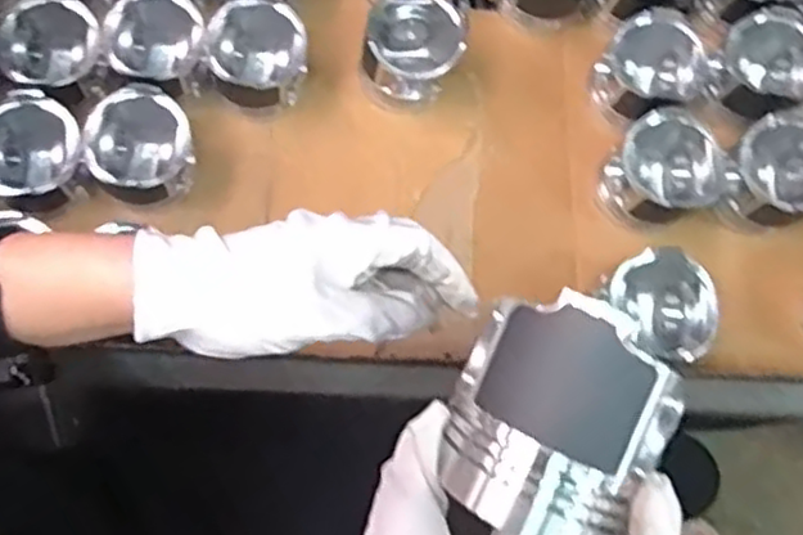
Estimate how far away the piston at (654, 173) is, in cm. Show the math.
Opposite edges: (600, 170), (726, 170)
True span ≈ 10.7 cm
Span in pixels = 726 - 600 = 126 px
Focal length ≈ 800 px
Depth = focal length × true span / span in pixels = 800 × 10.7 / 126 = 67.9 cm
